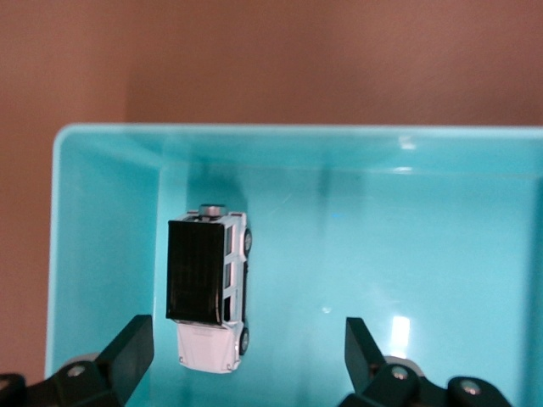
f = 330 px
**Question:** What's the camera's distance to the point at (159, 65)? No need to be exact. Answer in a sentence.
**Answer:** The point at (159, 65) lies at roughly 11 inches from the camera.

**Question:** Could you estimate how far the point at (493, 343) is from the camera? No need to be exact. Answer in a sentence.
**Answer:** The camera is separated from the point at (493, 343) by 9 inches.

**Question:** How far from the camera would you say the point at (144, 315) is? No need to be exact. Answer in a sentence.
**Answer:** Relative to the camera, the point at (144, 315) sits at a depth of 6 inches.

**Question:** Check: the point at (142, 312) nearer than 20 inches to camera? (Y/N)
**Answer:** Y

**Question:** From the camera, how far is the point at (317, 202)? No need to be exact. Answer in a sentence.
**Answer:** The point at (317, 202) is at a depth of 10 inches.

